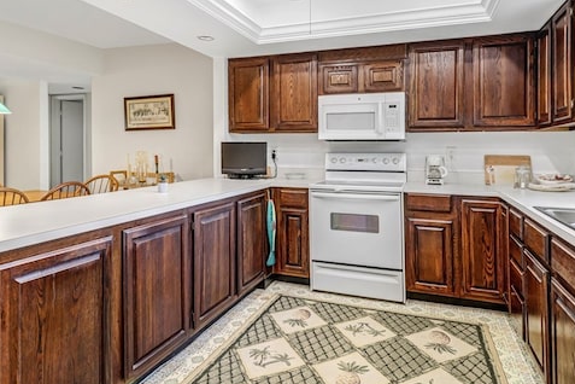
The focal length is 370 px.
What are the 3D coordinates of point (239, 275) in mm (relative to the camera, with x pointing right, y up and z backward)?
(-374, -642, -2933)

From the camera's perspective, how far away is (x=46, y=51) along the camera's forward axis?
14.0ft

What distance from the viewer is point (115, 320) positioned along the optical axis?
5.92 feet

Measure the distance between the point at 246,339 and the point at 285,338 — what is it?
0.25 m

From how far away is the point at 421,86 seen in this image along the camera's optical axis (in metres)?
3.21

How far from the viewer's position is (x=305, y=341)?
2.49 meters

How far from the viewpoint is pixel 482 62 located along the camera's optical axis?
303cm

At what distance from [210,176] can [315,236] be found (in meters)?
1.79

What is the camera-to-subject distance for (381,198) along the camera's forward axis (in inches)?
119

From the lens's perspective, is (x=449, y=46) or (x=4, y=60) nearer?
(x=449, y=46)

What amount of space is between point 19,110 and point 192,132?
3242 mm

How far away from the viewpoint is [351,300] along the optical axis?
315 cm

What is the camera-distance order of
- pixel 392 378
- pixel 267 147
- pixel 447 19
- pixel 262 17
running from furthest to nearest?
pixel 267 147 > pixel 262 17 > pixel 447 19 > pixel 392 378

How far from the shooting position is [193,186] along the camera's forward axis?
120 inches

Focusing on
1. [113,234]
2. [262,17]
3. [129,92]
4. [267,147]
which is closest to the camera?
[113,234]

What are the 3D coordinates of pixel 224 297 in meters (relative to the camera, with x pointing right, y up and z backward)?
(-0.46, -0.76, -2.76)

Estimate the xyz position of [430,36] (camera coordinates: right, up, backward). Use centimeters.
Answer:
(120, 130, -304)

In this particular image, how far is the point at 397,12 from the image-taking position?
9.35 ft

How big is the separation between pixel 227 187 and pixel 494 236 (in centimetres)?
206

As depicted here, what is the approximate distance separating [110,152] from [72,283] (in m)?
3.81

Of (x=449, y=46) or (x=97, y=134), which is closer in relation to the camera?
(x=449, y=46)

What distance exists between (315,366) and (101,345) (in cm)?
114

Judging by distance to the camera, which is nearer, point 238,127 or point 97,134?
point 238,127
